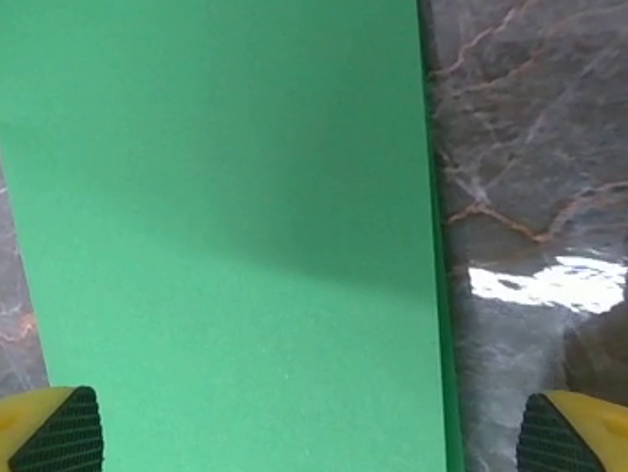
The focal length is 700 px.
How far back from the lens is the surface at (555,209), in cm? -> 8.6
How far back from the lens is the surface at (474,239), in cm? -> 9.4
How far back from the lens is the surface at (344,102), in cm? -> 9.6
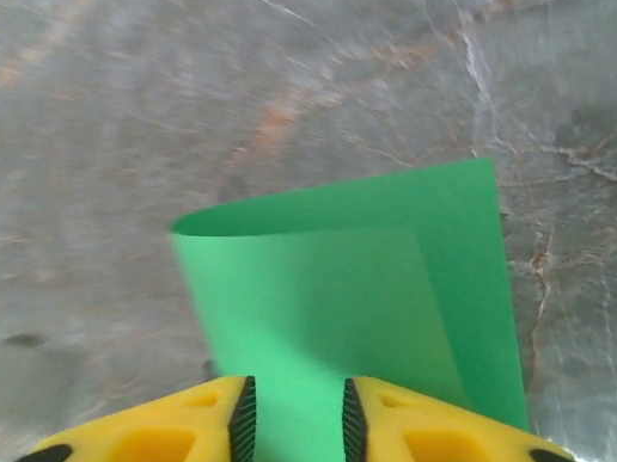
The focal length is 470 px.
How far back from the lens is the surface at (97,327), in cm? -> 21.2
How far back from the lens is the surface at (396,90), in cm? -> 12.4
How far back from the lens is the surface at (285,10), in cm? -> 13.7
